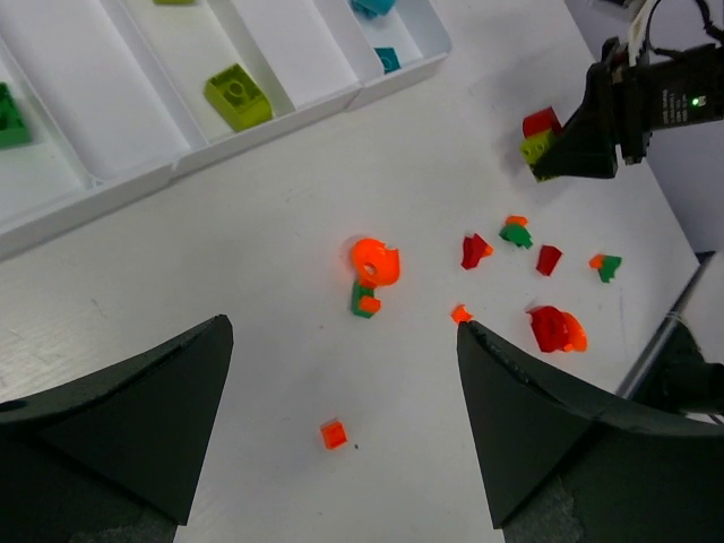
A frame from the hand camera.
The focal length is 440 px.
Operator: To remove the lime green brick at (x=232, y=91) from the shot by discarding one half, left or right, which half goes?
Robot: left
Operator: A puck slides from the white tray at (x=106, y=76) horizontally toward the right border of the image. Will it go over the image's central vertical line?
Robot: yes
